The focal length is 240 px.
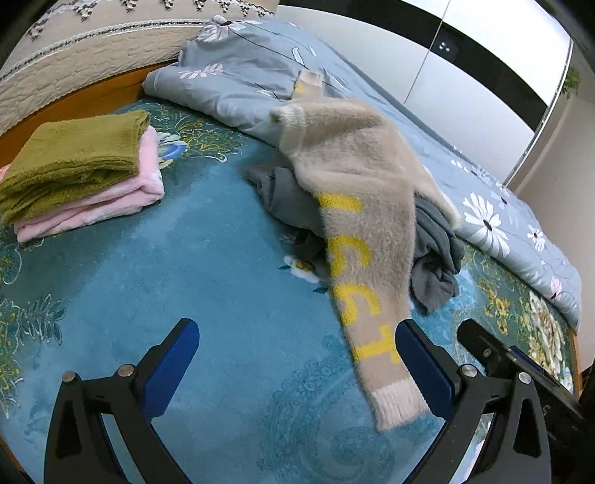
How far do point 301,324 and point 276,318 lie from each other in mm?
30

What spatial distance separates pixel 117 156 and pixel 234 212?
0.201m

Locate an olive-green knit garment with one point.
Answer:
(72,159)

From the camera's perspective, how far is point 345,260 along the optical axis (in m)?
0.275

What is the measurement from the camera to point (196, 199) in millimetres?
342

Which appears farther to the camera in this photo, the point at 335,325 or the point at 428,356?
the point at 335,325

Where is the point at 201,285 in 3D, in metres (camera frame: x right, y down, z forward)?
(-0.112, 0.050, 0.254)

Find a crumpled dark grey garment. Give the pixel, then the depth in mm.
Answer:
(438,251), 294 mm

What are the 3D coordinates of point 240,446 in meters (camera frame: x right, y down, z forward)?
(-0.052, 0.187, 0.150)

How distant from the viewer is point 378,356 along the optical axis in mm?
229

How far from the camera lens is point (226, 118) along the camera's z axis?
19.96 inches

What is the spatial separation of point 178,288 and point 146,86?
752 millimetres

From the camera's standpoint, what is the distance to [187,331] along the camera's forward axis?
0.318 feet

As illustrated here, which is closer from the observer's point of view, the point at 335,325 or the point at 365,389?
the point at 365,389

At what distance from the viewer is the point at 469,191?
0.531 metres

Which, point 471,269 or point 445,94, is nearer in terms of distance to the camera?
point 471,269

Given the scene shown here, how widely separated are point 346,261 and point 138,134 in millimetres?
372

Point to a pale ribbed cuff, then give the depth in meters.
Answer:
(400, 404), 0.193 meters

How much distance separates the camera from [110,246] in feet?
0.808

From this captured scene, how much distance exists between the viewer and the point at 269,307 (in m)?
0.259
